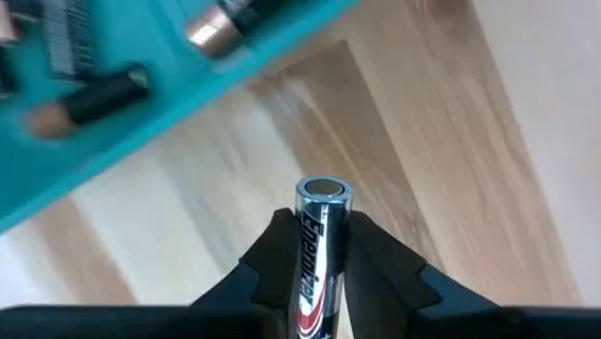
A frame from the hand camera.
1. Depth reading at the surface at 336,219? Answer in centimeters.
I'd say 9.4 cm.
2. What distance separates the surface at 5,17 from the camera? Answer in centimeters.
Approximately 14.1 cm.
3. Say the depth of the battery located at 321,262. Answer in centimeters.
I'd say 9.6 cm.
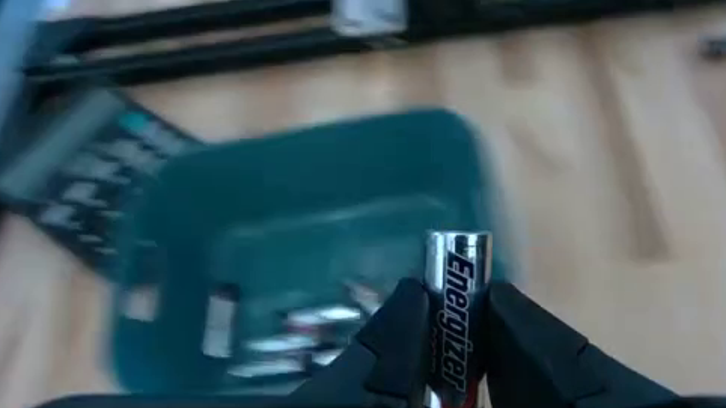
4. Depth reading at the battery located at 455,350? Answer in centimeters.
I'd say 8.7 cm.
5. What distance separates the surface at 240,122 from the camera? Answer in centimeters.
Approximately 41.0 cm.
6. Say the depth of the surface at 693,139. Answer in centimeters.
I'd say 31.8 cm.
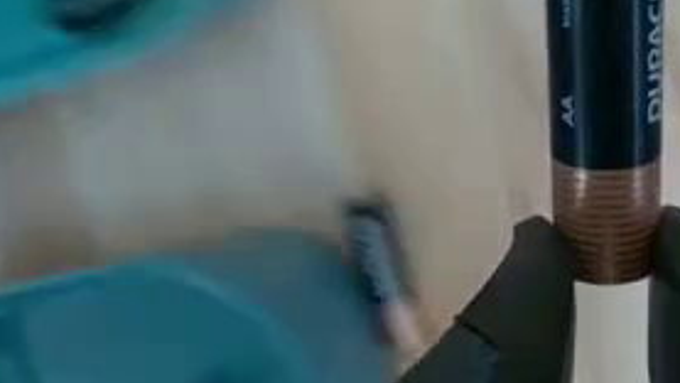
7. Depth reading at the battery located at 605,74? Answer in centimeters.
I'd say 8.0 cm.
8. What distance separates the surface at 15,229 from the camera? Answer in centimeters.
Approximately 28.5 cm.
9. Say the depth of the surface at 484,224. Answer in centimeters.
I'd say 23.7 cm.
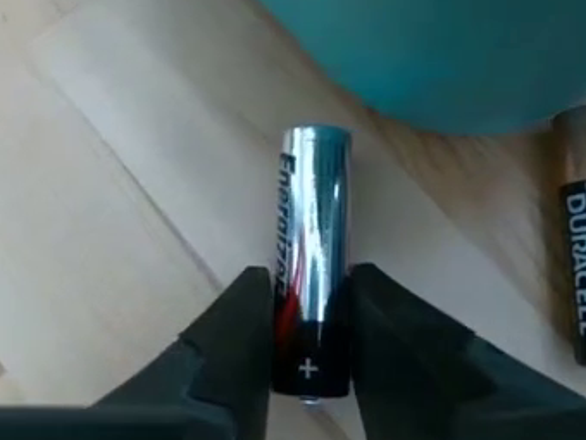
10. Depth reading at the silver-and-black cylindrical battery located at 311,264? Answer in centimeters.
I'd say 9.1 cm.
11. What distance separates the surface at 467,404 from the camera? Answer in centimeters.
Approximately 6.4 cm.
12. Say the depth of the surface at 495,83. Answer in centimeters.
I'd say 7.6 cm.
